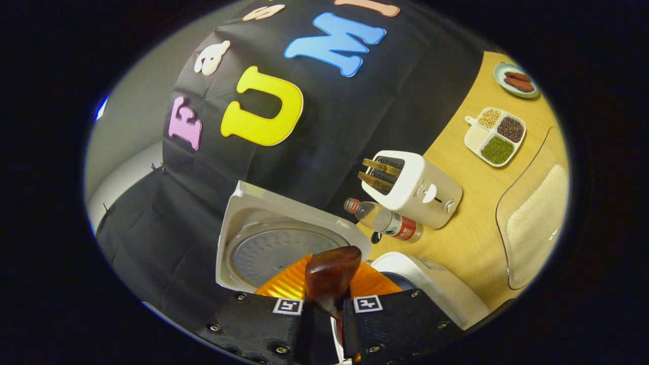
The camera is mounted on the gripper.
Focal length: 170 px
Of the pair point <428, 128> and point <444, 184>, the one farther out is point <428, 128>.
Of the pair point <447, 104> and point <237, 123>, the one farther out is point <237, 123>.
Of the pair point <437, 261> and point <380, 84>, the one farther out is point <380, 84>.
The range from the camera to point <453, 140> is 35.0 centimetres.
